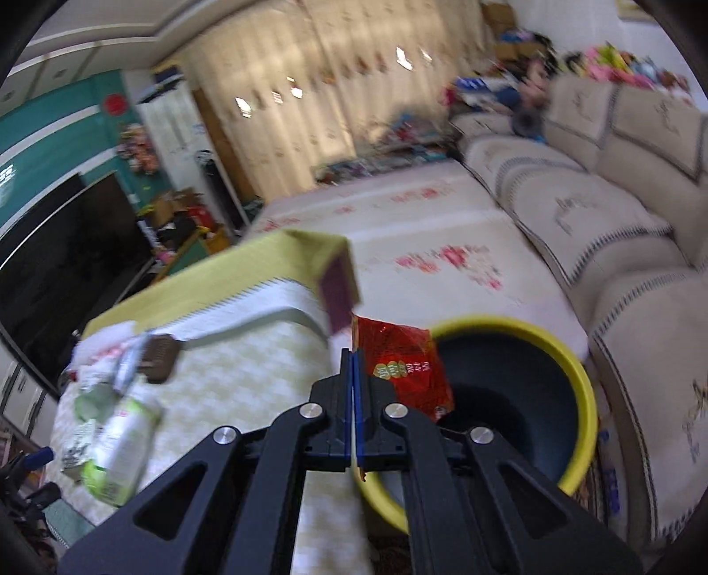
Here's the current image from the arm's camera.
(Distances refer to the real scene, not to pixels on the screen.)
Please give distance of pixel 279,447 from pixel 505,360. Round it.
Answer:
It comes to 29 centimetres.
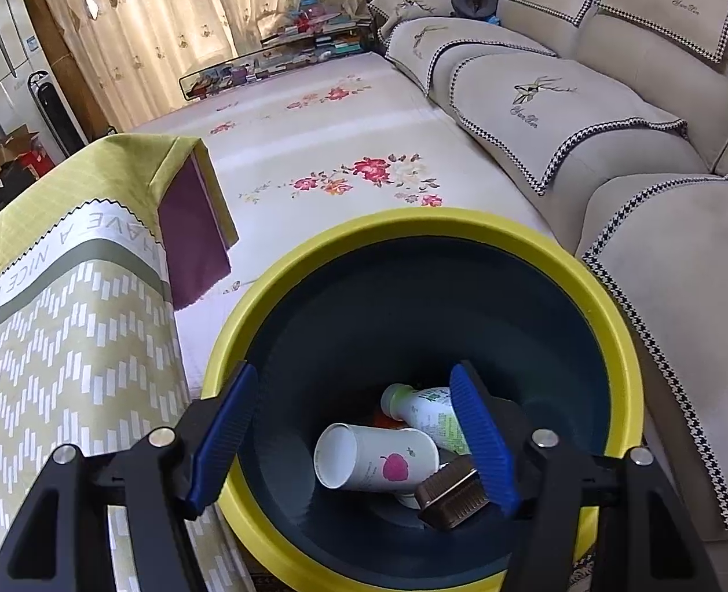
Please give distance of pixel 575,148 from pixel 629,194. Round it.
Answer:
It comes to 17 centimetres.
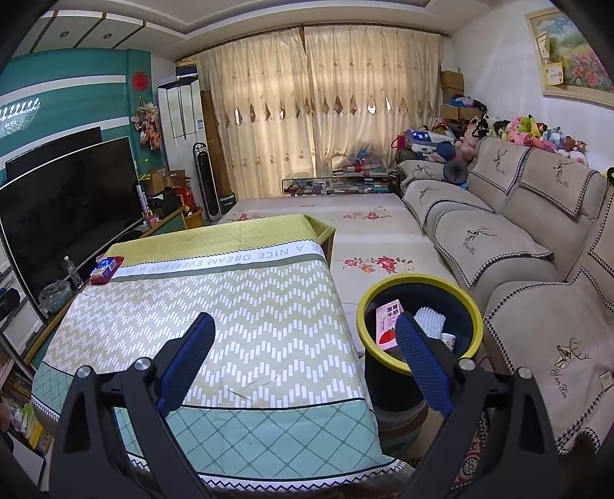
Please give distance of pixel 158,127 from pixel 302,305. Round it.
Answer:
It comes to 278 centimetres.
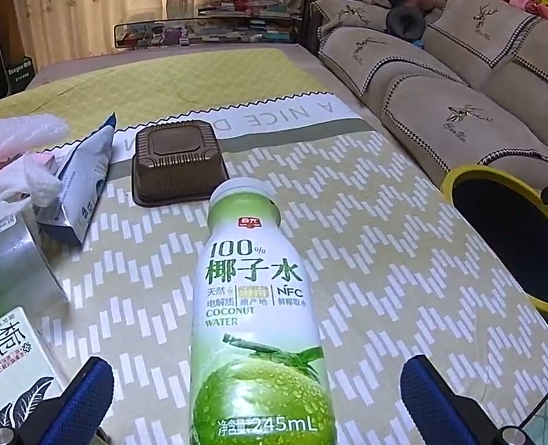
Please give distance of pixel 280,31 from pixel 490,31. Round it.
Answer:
It comes to 140 centimetres.
